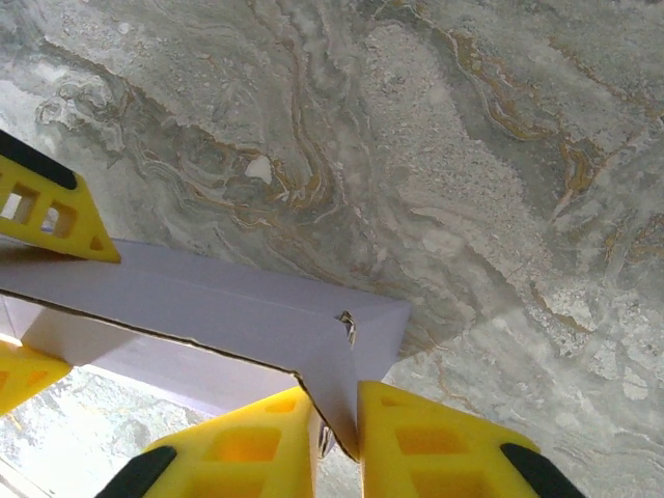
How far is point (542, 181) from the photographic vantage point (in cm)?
23.2

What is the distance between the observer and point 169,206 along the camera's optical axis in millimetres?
303

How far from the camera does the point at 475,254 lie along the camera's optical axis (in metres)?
0.239

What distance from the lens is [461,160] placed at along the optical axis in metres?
0.246

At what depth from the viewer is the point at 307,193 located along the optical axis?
0.894ft

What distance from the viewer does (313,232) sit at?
269 mm

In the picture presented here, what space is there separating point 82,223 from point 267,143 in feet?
0.545

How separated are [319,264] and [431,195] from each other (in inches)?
3.28

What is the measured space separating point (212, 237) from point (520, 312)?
0.208 m

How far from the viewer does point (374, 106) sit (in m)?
0.264

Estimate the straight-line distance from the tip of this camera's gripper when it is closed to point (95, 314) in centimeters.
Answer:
6.3

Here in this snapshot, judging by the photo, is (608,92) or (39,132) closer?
(608,92)

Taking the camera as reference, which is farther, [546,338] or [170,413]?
[170,413]

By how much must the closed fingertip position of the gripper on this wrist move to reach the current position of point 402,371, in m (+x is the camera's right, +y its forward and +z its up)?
(0.041, 0.152, -0.039)

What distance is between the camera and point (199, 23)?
1.012 feet

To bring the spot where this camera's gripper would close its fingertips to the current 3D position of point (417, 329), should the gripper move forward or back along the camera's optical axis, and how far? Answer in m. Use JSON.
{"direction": "forward", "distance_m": 0.152}

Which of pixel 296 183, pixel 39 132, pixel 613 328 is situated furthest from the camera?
pixel 39 132

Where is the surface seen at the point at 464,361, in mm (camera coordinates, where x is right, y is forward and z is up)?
(77, 236, -66)

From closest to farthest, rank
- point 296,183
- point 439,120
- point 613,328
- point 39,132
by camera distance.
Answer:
1. point 613,328
2. point 439,120
3. point 296,183
4. point 39,132

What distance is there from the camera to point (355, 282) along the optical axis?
259 millimetres

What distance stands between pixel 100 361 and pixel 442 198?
19.7 centimetres

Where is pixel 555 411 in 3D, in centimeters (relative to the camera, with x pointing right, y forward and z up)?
(12.2, 22.1, -8.9)

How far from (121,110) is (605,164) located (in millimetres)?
343

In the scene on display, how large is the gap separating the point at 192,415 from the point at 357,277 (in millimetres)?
153

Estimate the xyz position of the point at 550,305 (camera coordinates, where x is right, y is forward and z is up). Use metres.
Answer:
(0.122, 0.226, -0.031)

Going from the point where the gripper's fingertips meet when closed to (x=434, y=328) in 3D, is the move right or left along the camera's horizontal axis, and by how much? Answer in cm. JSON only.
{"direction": "right", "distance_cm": 5.9}
